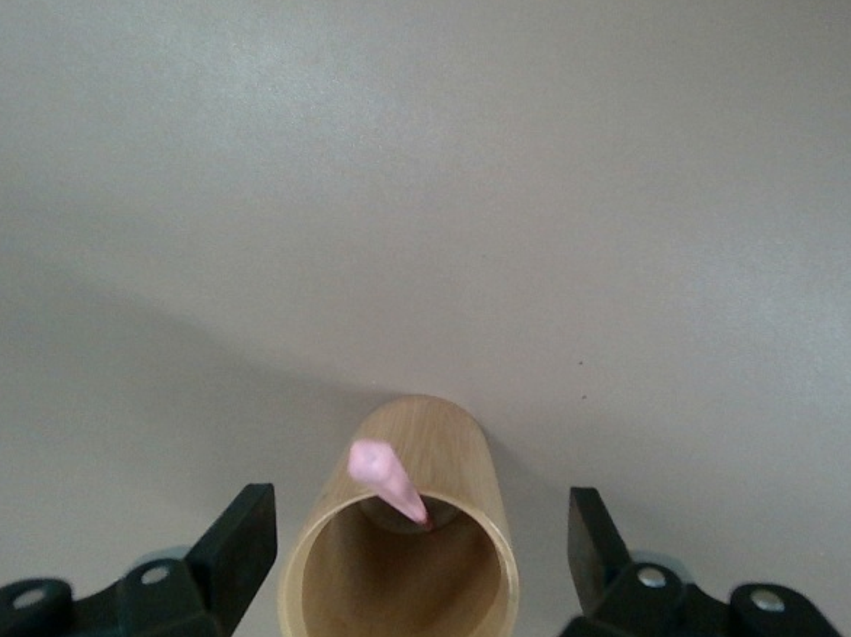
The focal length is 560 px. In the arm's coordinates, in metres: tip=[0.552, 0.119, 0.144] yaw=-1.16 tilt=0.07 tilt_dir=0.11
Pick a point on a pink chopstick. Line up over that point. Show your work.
Pink chopstick: at (387, 479)
Spot straight below the gripper: (430, 468)
Gap right in the image ≈ -0.005 m
Gap up in the image ≈ 0.028 m
Image right, in the arm's axes = (cos(yaw), sin(yaw)) = (cos(-1.16), sin(-1.16)) = (0.399, -0.917)
Image up, in the arm's axes = (-sin(yaw), cos(yaw)) = (0.917, 0.399)
Move = gap right * image right + gap up * image up = -0.005 * (0.399, -0.917) + 0.028 * (0.917, 0.399) = (0.024, 0.016) m
Goal = tip + move = (0.552, 0.119) + (0.024, 0.016) = (0.576, 0.135) m
Distance to move = sqrt(0.024^2 + 0.016^2) = 0.029 m
Lined up before the move (within 0.02 m)? 0.029 >= 0.02, so no
